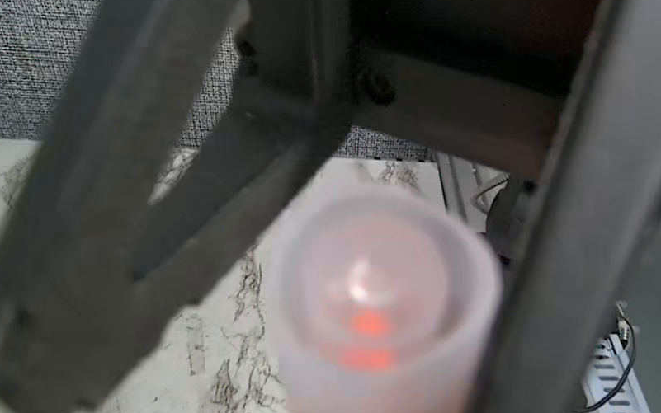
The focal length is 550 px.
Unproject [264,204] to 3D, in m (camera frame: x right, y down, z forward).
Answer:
(-0.011, 0.000, 0.093)

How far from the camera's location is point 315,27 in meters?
0.086

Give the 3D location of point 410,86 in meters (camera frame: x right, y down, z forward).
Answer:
(0.015, -0.021, 0.102)

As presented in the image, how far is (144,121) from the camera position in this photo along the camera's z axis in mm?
57

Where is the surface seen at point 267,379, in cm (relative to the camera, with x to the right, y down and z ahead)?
(-4.9, 13.2, 46.1)

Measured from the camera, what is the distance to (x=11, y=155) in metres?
0.662

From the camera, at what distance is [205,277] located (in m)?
0.081

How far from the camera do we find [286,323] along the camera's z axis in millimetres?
47

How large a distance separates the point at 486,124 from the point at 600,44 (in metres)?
0.049

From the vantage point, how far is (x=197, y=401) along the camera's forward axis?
1.459ft

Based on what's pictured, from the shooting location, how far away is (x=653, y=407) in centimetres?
45.3

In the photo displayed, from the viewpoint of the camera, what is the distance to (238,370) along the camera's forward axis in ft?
1.529

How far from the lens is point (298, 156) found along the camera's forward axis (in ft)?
0.328
